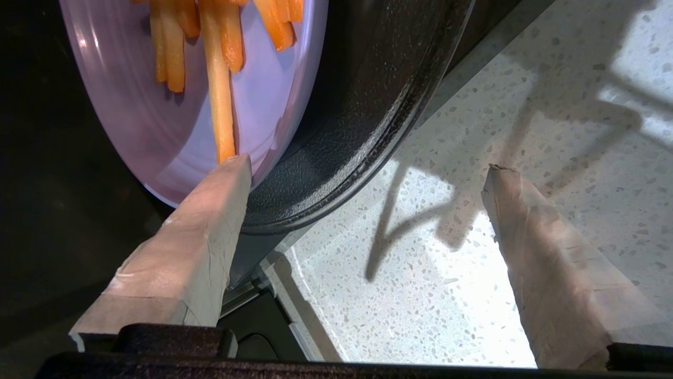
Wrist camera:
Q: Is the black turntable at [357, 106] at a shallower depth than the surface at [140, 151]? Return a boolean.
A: True
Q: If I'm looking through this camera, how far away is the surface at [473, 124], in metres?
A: It's 0.16 metres away.
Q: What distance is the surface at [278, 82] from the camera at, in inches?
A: 6 inches.
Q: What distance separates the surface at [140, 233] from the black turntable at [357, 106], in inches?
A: That's roughly 7 inches.
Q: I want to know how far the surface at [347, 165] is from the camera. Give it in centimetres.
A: Its depth is about 12 centimetres.
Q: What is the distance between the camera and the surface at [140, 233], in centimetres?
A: Around 23 centimetres.
